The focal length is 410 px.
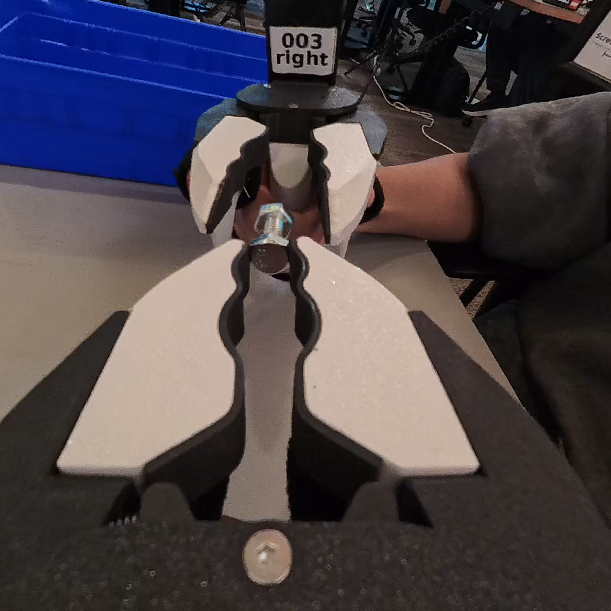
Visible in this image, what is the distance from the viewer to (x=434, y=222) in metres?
0.438

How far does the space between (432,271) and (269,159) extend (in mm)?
244

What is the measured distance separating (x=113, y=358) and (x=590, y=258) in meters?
0.446

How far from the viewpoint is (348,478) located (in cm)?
7.2

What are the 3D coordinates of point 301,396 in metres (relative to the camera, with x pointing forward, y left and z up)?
(0.076, 0.001, -0.016)

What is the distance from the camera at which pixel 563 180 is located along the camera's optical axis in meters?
0.394

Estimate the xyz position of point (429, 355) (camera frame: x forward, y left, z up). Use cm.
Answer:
(8.6, -2.4, -1.0)

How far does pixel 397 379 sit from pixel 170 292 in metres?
0.056

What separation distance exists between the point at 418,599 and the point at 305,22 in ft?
0.840

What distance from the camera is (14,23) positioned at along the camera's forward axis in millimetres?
381

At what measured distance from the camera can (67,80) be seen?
0.291m

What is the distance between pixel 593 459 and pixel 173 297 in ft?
1.216

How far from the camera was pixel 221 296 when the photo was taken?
98 millimetres

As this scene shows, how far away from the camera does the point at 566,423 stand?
35.9 centimetres

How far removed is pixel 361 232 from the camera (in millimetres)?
438

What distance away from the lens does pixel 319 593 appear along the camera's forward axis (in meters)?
0.049

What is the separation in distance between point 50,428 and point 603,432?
1.299 feet

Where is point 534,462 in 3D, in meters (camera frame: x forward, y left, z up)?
(0.069, -0.035, -0.024)
